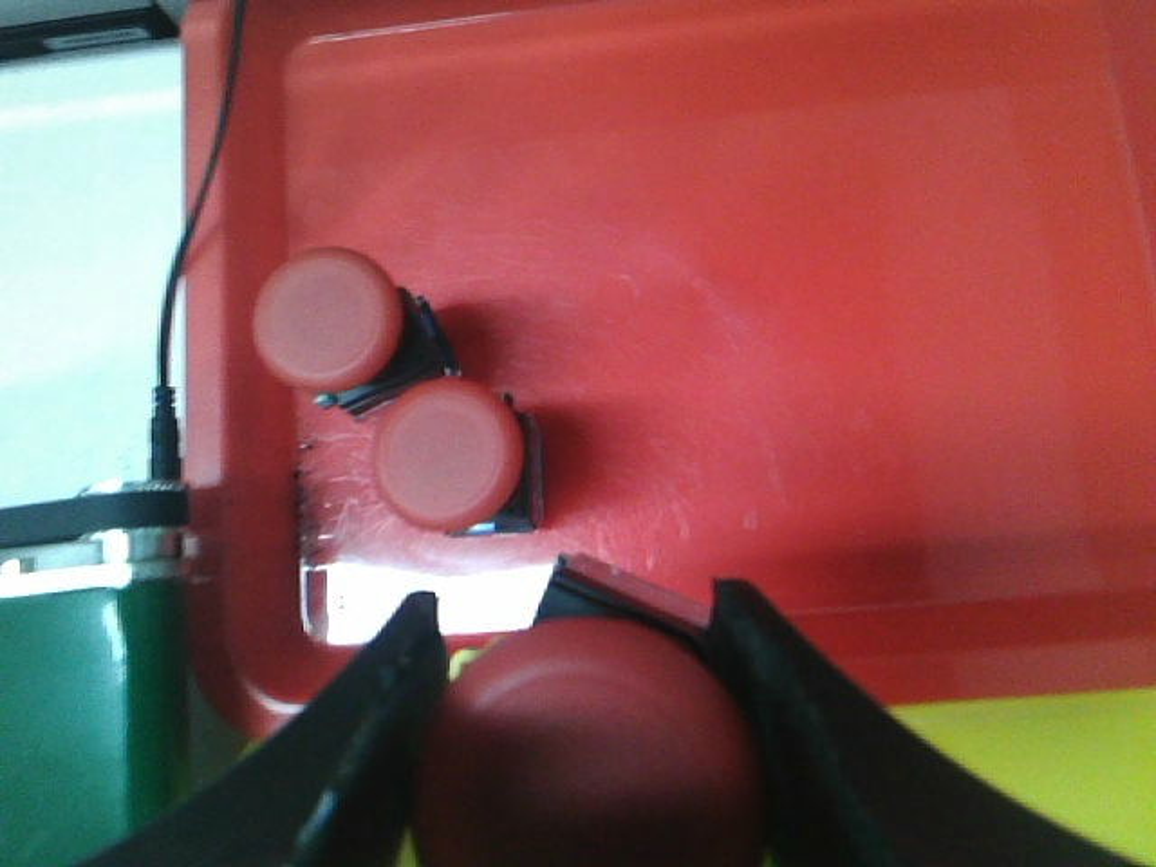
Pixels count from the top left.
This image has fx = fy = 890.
Pushing it toward the image centre, which direction does the red tray @ <801, 266> go: right or left? left
Suppose the image were accidentally flipped top-to-bottom. On which side of centre would the red tray @ <801, 266> then be, right or left? right
